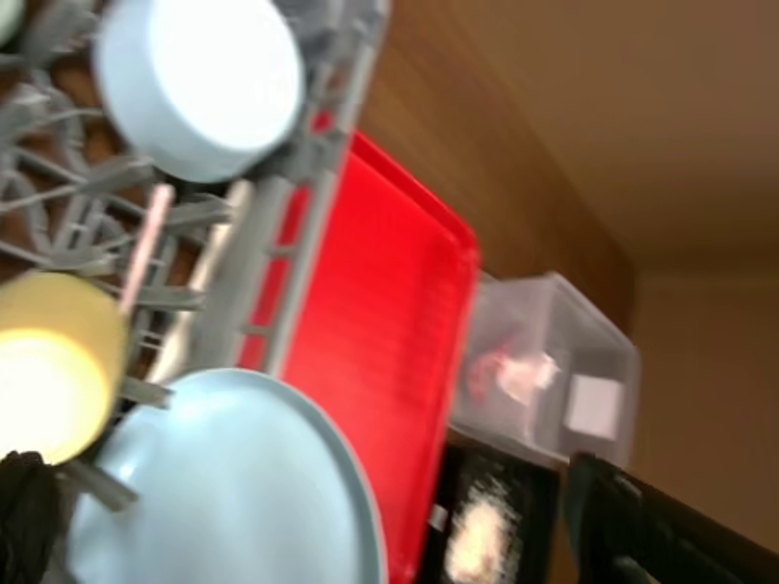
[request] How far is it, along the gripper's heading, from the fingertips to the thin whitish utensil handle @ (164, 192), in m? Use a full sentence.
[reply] The approach-axis offset between the TCP and the thin whitish utensil handle @ (164, 192) is 0.242 meters.
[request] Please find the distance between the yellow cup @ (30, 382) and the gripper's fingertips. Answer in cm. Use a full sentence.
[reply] The distance separating the yellow cup @ (30, 382) from the fingertips is 14.5 centimeters.
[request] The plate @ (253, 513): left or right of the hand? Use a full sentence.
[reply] With the gripper as reference, the plate @ (253, 513) sits to the left.
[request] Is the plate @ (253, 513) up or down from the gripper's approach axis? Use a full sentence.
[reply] For pointing at the plate @ (253, 513), the required vertical shift in the gripper's own frame is down.
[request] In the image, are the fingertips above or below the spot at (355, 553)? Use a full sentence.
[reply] In the image, the fingertips are above the spot at (355, 553).
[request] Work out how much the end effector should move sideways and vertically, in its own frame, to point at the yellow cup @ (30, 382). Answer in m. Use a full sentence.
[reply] The sideways and vertical offset from the gripper's axis to the yellow cup @ (30, 382) is 0.105 meters to the left and 0.044 meters down.
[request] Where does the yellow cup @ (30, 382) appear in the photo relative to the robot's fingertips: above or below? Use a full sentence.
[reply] In the photo, the yellow cup @ (30, 382) is above the robot's fingertips.
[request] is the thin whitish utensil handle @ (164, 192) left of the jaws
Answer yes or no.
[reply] yes
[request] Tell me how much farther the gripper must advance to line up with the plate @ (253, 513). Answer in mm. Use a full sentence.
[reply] The fingertips would draw even with the plate @ (253, 513) after a forward move of 122 millimeters.
